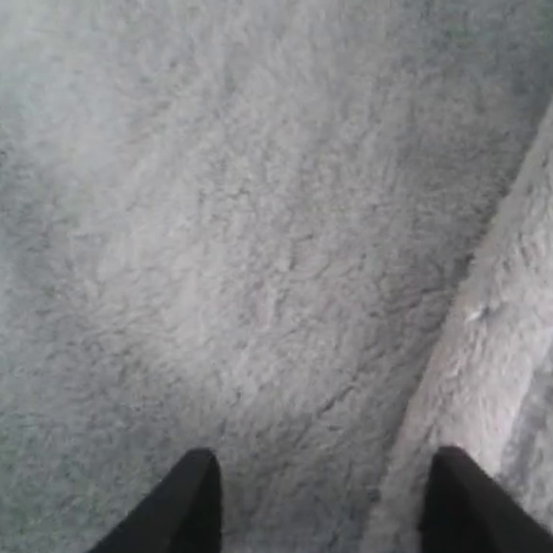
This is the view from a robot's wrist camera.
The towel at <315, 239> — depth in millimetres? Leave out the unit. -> 135
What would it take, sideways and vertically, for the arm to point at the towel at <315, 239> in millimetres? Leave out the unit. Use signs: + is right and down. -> [-2, -38]
